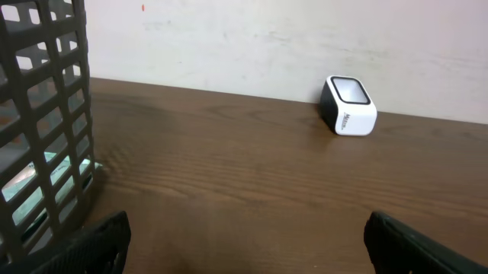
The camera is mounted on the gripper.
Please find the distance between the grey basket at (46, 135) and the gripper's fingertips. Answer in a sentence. The fingertips are 16.1 centimetres from the grey basket.
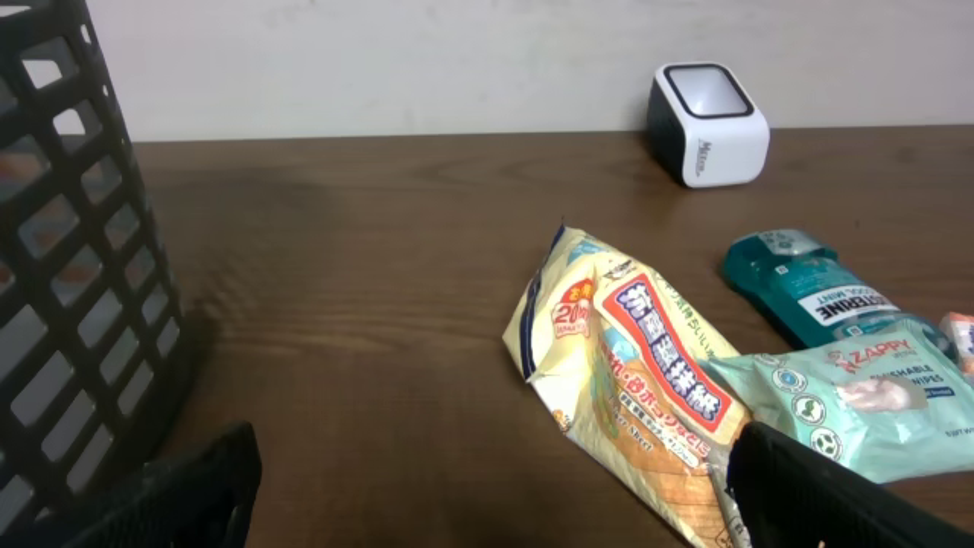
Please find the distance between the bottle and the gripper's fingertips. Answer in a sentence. The fingertips are 29.5 centimetres from the bottle.
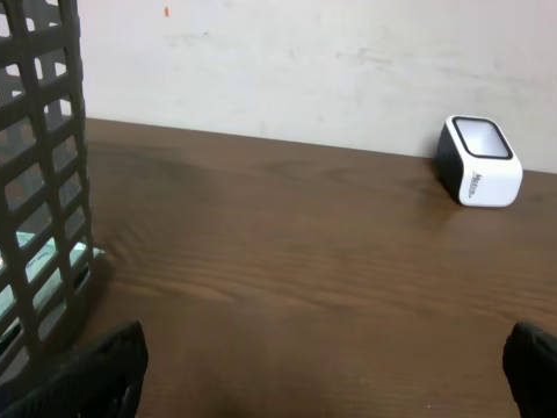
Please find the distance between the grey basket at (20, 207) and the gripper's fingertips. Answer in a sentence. The fingertips are 16.1 centimetres from the grey basket.
